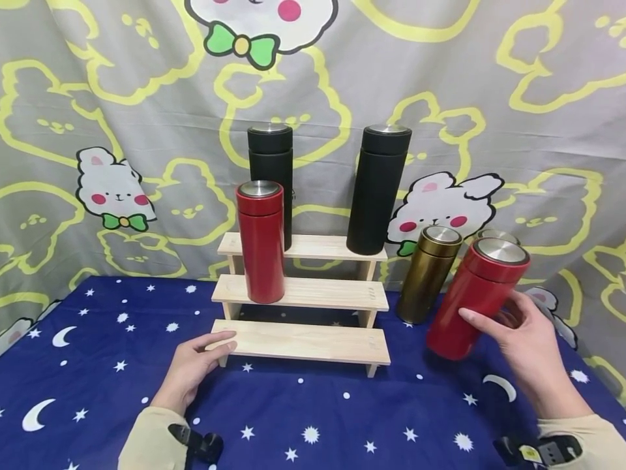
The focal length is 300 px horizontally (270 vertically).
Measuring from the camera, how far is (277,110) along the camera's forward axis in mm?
463

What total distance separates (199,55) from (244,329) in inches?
18.72

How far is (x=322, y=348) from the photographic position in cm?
49.6

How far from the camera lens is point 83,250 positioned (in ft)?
2.033

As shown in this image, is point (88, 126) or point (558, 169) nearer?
point (88, 126)

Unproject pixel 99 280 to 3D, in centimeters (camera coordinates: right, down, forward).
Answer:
(-48.7, 11.5, 64.5)

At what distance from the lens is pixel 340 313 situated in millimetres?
629

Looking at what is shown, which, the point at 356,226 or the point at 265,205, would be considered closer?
the point at 265,205

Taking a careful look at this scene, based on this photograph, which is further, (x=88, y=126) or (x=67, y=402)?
(x=88, y=126)

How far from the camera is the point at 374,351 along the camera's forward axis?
501 mm

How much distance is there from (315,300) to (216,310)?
23.9 cm

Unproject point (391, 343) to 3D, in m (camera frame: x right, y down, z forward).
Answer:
(0.144, 0.221, 0.577)

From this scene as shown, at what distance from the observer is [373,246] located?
53.9 cm

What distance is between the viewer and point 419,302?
23.83 inches

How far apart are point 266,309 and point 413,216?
1.157 ft

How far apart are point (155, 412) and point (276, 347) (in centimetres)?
19.3

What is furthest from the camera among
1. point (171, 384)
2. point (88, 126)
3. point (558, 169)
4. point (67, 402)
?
point (558, 169)

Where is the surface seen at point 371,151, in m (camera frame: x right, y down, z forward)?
(0.081, -0.132, 0.444)

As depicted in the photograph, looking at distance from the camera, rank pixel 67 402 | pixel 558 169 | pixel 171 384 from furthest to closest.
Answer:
pixel 558 169 > pixel 67 402 > pixel 171 384

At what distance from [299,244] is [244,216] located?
17.3cm

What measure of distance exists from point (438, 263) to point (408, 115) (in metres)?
0.271

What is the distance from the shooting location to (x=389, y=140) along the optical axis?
0.434m

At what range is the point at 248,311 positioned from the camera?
2.028 ft
